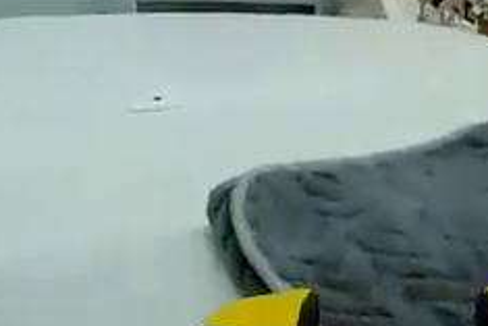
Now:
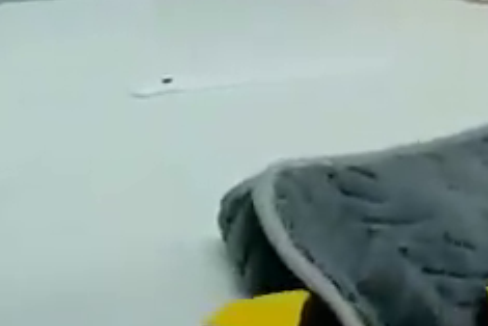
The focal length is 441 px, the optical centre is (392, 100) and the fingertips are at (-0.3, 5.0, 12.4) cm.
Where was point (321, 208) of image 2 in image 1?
[285, 204]
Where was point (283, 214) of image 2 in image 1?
[249, 215]
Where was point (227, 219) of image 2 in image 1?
[213, 209]
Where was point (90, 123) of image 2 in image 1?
[86, 133]
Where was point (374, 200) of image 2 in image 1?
[331, 199]
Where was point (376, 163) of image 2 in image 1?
[336, 169]
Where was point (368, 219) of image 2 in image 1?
[329, 209]
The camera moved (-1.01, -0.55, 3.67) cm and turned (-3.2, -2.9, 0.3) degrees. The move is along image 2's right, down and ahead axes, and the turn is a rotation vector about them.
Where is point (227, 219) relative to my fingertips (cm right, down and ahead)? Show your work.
Match in image 1: (213, 209)
Lens distortion: significant, but it mostly cancels in the depth
Corrected for the turn = (213, 209) rotated by (3.2, 2.9, -0.3) degrees = (241, 182)
Disparity in y = 182 − 219 = -37 px
Pixels from centre = 182 − 100 = 82 px
Depth = (focal length × move down − pixels from centre × move ahead) ÷ disparity = (441 × (-0.55) − 82 × 3.67) ÷ (-37) = (-242.55 − 300.94) ÷ (-37) = -543.49 ÷ (-37) = 14.7 cm
Right of the camera ≈ -6.0 cm
Down from the camera ≈ 4.3 cm
Offset = (right, down, depth) − fingertips = (-6.0, 4.3, 14.7) − (-0.3, 5.0, 12.4) = (-5.7, -0.7, 2.3) cm
Between the fingers? no
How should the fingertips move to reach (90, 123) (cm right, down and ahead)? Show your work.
Match in image 1: (86, 133)
Lens distortion: too large to triangulate
Depth ≈ 24.1 cm
Right of the camera ≈ -20.0 cm
Down from the camera ≈ 1.5 cm
Offset = (right, down, depth) − fingertips = (-20.0, 1.5, 24.1) − (-0.3, 5.0, 12.4) = (-19.7, -3.5, 11.7) cm
Between the fingers? no
